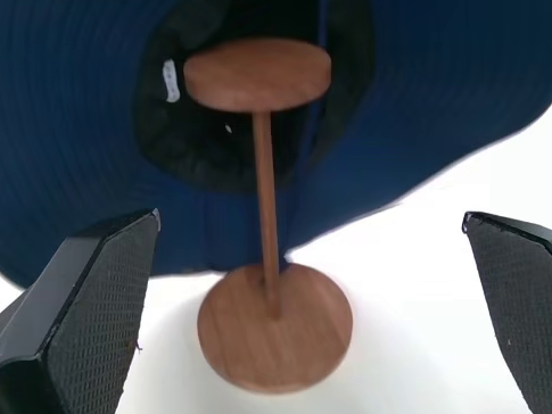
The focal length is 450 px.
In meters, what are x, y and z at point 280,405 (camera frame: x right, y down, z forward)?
(0.003, 0.147, 0.335)

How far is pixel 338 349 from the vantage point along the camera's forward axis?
1.191 ft

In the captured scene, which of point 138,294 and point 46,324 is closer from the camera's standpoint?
point 46,324

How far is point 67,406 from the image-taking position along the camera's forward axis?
6.1 cm

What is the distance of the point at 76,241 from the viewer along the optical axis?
0.252 feet

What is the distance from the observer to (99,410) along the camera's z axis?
0.069 m

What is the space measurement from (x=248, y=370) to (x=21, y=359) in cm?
31.6

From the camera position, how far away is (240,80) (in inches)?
8.24

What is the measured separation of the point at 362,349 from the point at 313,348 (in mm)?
41

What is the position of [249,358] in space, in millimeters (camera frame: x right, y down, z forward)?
(-21, 120, 359)

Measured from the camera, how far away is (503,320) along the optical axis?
0.282ft

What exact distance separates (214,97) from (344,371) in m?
0.247

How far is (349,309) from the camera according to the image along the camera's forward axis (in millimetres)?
394

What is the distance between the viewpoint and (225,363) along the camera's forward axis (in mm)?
356

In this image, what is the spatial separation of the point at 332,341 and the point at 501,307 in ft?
0.972

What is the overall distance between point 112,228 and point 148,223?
1.1 centimetres

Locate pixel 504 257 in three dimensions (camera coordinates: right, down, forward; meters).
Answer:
(0.045, 0.010, 0.089)

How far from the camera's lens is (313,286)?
0.416 metres
